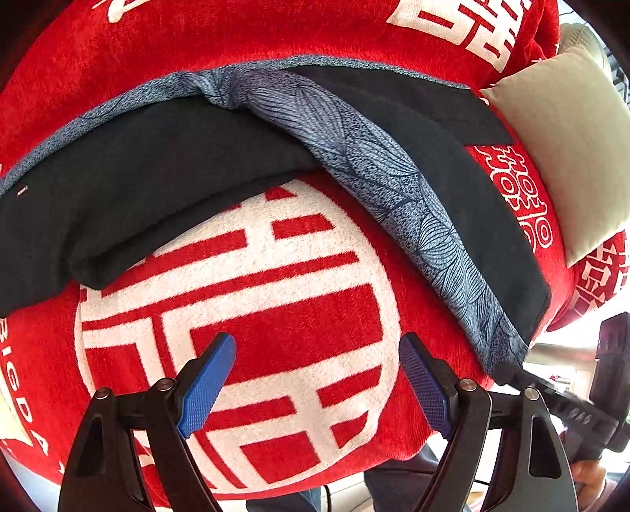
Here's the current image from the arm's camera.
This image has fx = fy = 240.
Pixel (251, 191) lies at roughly 150 mm from the camera.
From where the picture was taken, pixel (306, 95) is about 140 mm away.
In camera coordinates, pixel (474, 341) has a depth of 151 mm.
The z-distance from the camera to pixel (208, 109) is 158 mm.
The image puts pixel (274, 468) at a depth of 122 mm.
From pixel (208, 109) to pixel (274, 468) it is 278 mm.
